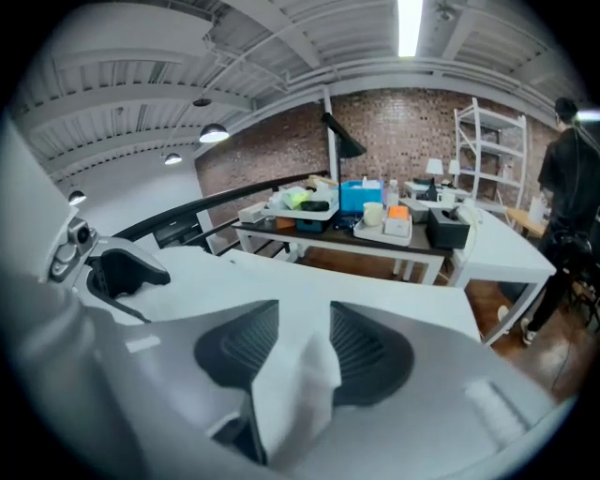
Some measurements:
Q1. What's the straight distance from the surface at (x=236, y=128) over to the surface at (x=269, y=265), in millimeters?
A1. Looks like 4240mm.

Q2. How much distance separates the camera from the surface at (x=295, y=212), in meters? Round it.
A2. Roughly 0.63m from the viewpoint.

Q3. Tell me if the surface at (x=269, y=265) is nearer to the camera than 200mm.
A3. no

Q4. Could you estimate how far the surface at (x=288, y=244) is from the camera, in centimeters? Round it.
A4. I'd say 169cm.

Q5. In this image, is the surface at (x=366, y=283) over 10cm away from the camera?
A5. yes

